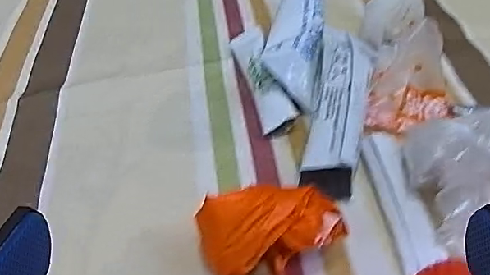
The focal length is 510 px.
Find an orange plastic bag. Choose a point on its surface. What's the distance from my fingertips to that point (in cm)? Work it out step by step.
Where the fingertips would meet: at (259, 202), depth: about 13.1 cm
Orange plastic bag: at (250, 223), depth: about 19.0 cm
Ahead = object depth - fingertip depth = 19.0 - 13.1 = 5.9 cm
Right of the fingertips: about -0.3 cm
Down from the fingertips: about 2.5 cm
Straight-line distance = sqrt(ahead^2 + right^2 + down^2) = sqrt(5.9^2 + (-0.3)^2 + 2.5^2) = 6.4 cm
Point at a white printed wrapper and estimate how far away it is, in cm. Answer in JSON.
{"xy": [278, 108], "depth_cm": 28.0}
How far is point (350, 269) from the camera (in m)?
0.209
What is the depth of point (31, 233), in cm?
10.2
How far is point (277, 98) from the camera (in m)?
0.284
